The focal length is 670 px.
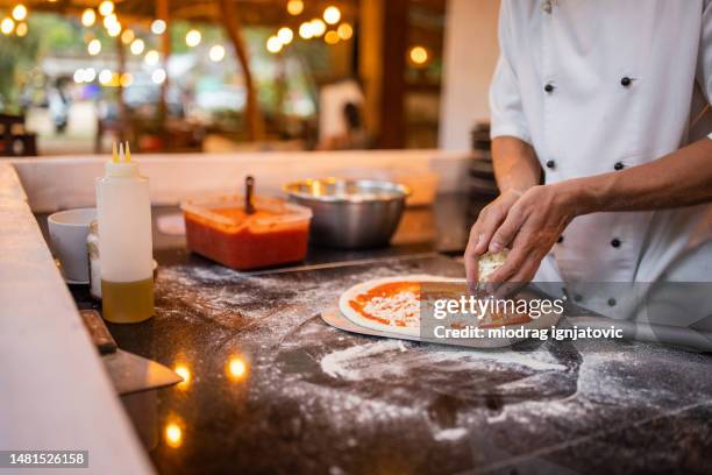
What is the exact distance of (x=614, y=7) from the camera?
150cm

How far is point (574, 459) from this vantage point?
0.88 m

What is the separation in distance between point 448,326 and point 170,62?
32.2 ft

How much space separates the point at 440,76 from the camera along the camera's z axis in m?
8.64

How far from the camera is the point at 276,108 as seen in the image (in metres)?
10.8

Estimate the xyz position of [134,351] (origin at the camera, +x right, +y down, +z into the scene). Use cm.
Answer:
(-39, 20, 119)

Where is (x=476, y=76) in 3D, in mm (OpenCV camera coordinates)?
(856, -1145, 4746)

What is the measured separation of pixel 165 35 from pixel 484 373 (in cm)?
791

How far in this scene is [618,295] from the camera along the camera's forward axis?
1580mm

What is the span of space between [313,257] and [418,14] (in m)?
7.10

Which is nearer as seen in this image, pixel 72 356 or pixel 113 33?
pixel 72 356

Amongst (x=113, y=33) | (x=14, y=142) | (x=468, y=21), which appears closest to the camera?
(x=14, y=142)

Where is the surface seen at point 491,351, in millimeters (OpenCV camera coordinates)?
(252, 211, 1240)

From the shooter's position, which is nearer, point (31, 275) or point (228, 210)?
point (31, 275)

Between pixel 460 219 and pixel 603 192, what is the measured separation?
1345mm

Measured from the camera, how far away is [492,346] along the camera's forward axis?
124cm

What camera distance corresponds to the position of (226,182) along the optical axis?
2.62 m

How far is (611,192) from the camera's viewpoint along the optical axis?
1.32 meters

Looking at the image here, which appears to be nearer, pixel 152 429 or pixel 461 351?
pixel 152 429

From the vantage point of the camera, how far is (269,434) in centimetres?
90

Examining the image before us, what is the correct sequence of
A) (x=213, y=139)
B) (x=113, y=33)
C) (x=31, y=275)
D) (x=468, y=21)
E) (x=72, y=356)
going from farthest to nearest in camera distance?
1. (x=213, y=139)
2. (x=113, y=33)
3. (x=468, y=21)
4. (x=31, y=275)
5. (x=72, y=356)

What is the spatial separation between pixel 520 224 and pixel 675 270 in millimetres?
520

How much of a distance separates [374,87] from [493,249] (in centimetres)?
745
